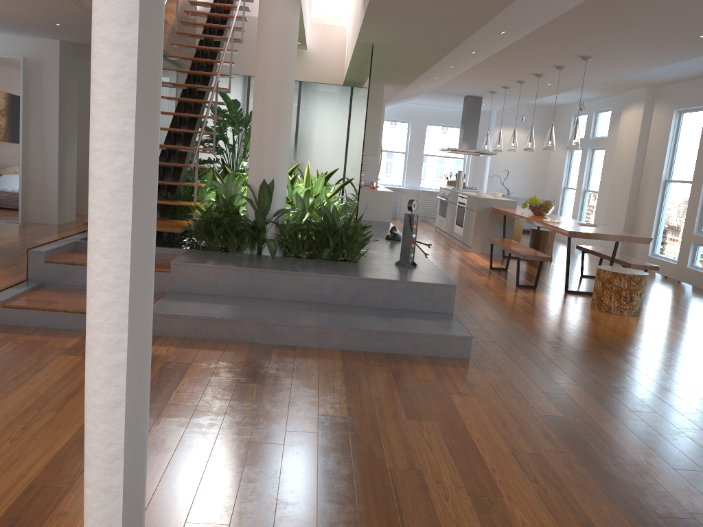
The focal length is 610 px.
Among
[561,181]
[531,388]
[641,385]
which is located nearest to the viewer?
[531,388]

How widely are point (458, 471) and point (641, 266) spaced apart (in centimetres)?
492

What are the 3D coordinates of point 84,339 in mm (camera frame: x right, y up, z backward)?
(-1609, -458, -3672)

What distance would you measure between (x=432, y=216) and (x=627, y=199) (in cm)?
492

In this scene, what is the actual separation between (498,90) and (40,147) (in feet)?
22.6

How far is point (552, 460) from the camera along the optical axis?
8.75 feet

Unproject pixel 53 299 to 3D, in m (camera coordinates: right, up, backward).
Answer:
(-1.95, -0.24, -3.99)

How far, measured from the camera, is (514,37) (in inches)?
226

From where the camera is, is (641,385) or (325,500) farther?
(641,385)

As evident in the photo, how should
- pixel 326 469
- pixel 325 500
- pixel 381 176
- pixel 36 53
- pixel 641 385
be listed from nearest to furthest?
pixel 325 500 → pixel 326 469 → pixel 641 385 → pixel 36 53 → pixel 381 176

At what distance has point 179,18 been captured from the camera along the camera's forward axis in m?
7.72

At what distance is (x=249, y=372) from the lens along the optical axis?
3.37 metres

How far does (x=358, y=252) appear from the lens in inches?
200

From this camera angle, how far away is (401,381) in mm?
3457

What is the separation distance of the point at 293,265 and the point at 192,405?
75.4 inches

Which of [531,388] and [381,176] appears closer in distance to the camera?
[531,388]

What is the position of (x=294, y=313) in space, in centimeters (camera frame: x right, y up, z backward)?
(-39, -34, -411)

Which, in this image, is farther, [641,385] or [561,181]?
[561,181]

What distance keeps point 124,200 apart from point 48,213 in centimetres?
799

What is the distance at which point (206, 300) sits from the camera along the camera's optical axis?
4261mm

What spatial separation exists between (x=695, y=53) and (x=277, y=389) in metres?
5.32

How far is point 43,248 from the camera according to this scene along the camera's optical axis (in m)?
4.44

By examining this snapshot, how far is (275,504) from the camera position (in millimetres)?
2141
